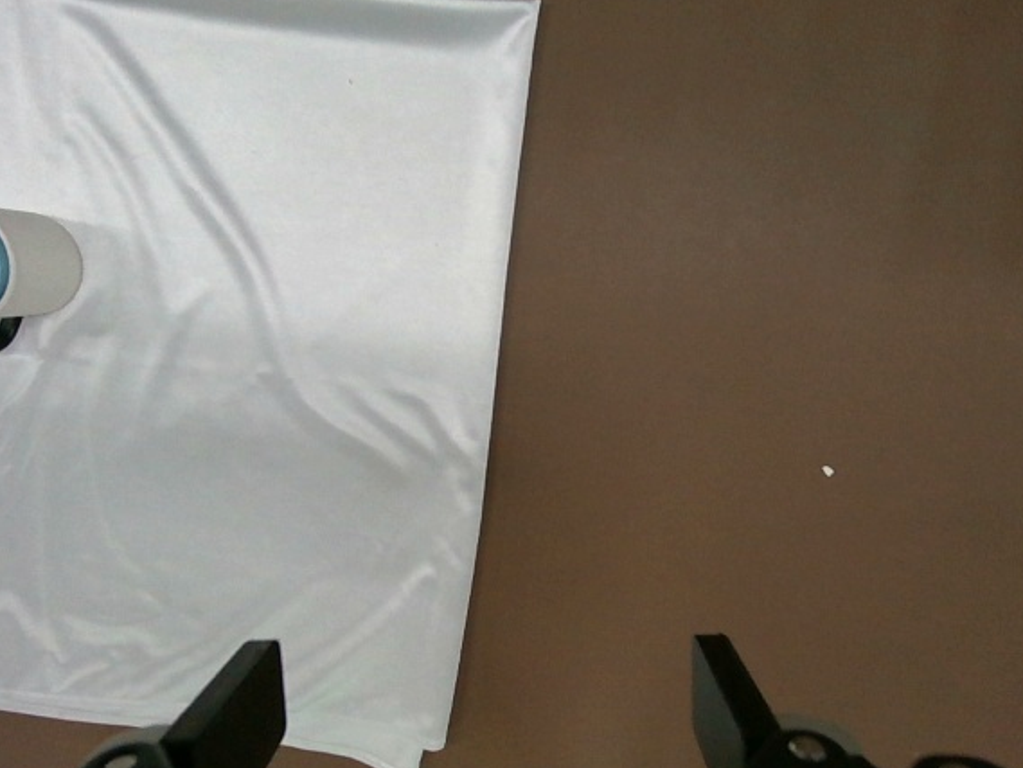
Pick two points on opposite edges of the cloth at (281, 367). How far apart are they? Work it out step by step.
Real span ≈ 42.7 cm
Endpoints: (19, 338), (492, 391)
Apparent span = √((492 − 19)² + (391 − 338)²) = 476 px
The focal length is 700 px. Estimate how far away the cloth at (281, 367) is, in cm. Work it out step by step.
Depth = focal length × real span ÷ apparent span = 700 × 42.7 ÷ 476 = 62.8 cm
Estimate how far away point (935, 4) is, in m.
0.543
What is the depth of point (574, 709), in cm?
66.4
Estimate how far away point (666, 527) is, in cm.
62.8
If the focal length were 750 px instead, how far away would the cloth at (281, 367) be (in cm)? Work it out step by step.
Depth = focal length × real span ÷ apparent span = 750 × 42.7 ÷ 476 = 67.3 cm
